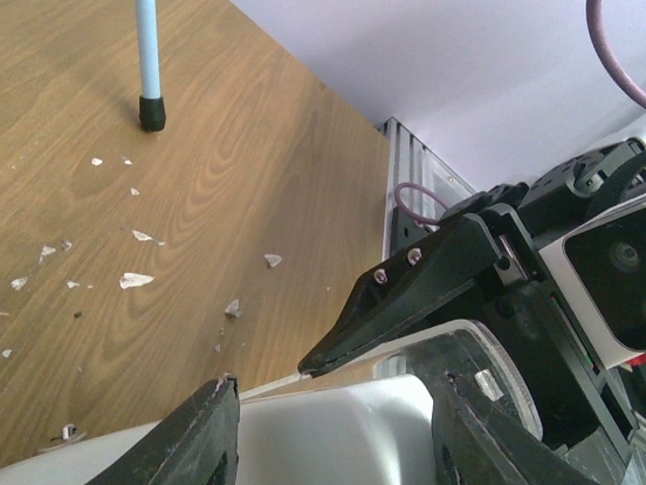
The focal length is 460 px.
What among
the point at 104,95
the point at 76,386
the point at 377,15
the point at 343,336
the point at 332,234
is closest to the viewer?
the point at 343,336

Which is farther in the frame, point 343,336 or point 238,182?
point 238,182

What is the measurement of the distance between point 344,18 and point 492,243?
0.54 metres

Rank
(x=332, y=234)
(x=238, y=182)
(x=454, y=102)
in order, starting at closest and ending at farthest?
(x=238, y=182) < (x=332, y=234) < (x=454, y=102)

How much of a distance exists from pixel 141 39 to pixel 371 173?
12.64 inches

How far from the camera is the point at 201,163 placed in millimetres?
384

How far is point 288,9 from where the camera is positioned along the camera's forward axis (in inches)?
23.92

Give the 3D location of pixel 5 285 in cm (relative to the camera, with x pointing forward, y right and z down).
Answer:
(24.1, -16.7, 2.2)

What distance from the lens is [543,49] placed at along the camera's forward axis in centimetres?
61.4

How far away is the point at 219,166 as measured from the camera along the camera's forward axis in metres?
0.40

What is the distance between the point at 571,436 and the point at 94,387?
0.740 feet

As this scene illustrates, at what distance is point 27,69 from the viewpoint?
318 mm

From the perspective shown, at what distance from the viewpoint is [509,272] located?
0.589 feet

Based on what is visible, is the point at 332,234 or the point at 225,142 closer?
the point at 225,142

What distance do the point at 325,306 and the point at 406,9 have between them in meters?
0.42

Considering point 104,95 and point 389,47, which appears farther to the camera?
point 389,47

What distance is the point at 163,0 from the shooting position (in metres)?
0.47

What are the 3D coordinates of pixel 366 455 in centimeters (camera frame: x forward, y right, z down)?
(8.4, 0.8, 3.9)

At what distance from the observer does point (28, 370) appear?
22.8cm

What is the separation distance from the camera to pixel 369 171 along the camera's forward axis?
1.892ft

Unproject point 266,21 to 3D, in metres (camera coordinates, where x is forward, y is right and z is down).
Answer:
(0.620, -0.077, -0.300)

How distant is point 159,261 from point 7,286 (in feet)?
0.29

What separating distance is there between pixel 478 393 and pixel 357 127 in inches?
22.38
